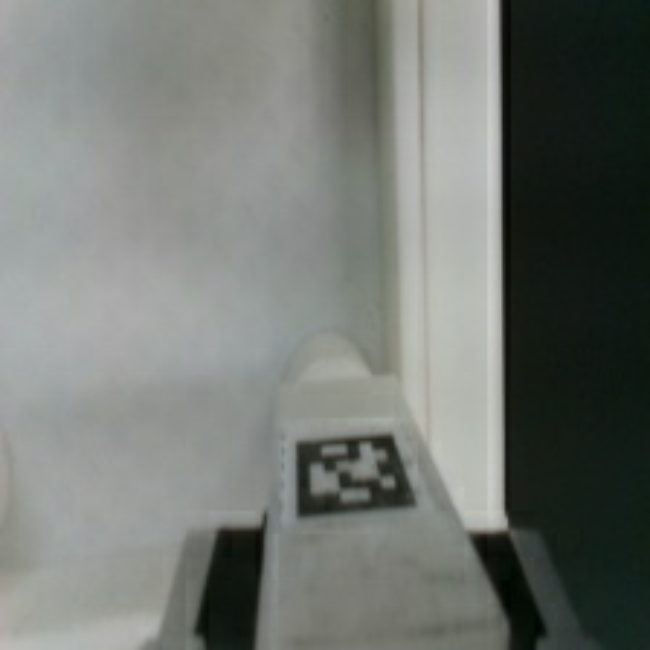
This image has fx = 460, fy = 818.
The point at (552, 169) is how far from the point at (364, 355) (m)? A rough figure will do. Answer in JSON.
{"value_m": 0.07}
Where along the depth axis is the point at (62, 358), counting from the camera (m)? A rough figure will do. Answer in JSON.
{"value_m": 0.14}
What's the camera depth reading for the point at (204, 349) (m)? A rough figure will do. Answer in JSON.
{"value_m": 0.15}
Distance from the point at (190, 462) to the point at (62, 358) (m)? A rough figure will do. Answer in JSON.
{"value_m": 0.04}
